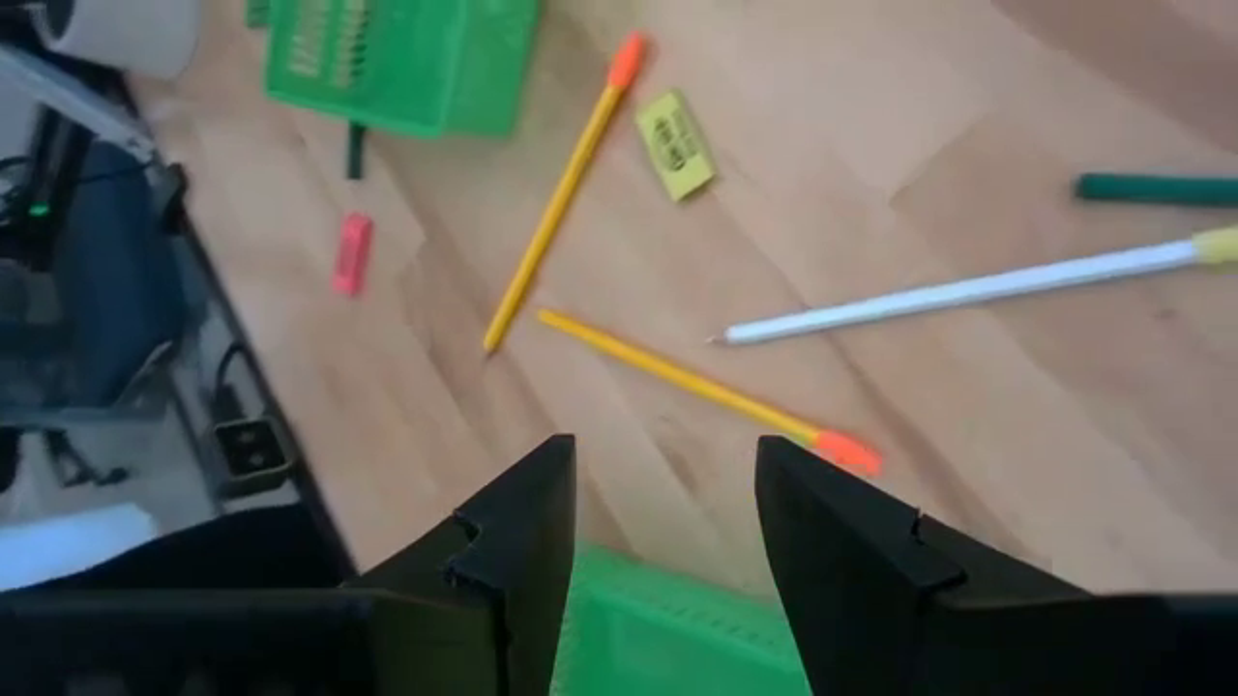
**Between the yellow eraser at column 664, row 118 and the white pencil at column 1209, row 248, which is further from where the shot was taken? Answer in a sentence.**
My answer is the yellow eraser.

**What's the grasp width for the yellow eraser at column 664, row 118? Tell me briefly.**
Around 0.023 m across.

